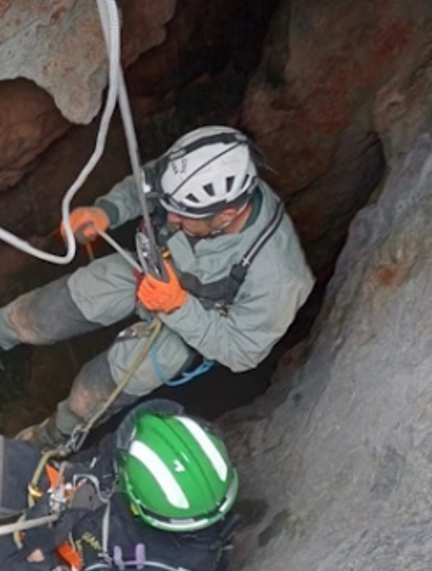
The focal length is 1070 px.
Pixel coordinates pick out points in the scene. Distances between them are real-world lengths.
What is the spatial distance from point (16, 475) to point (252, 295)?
1404 millimetres

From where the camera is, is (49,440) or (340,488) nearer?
(340,488)

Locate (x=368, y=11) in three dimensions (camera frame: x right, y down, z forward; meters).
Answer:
(0.86, -1.56, 6.23)

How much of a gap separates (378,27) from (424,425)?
3036 millimetres

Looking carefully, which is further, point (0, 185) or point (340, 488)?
point (0, 185)

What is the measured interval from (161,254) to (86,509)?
4.25 feet

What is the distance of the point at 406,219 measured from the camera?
16.5 feet

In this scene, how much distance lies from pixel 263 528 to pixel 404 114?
7.64 feet

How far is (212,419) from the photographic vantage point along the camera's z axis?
6.55 meters

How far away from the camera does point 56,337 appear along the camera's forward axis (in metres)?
5.62

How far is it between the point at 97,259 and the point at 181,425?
1497mm

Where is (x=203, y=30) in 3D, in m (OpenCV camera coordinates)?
(-0.08, -1.52, 6.50)

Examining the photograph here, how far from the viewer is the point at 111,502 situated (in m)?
4.74

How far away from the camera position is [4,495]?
4.77 m

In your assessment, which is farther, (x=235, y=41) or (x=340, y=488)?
(x=235, y=41)

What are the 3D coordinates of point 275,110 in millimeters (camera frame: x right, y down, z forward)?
(356, -1051, 6554)

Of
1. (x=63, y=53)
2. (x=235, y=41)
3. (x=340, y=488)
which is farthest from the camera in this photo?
(x=235, y=41)

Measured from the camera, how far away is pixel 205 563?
444 cm

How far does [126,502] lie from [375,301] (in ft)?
4.76

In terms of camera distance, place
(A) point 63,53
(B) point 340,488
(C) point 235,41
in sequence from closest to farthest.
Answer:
(B) point 340,488, (A) point 63,53, (C) point 235,41

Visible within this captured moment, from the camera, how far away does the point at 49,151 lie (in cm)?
610

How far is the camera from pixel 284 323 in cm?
524

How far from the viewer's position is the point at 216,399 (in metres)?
6.80
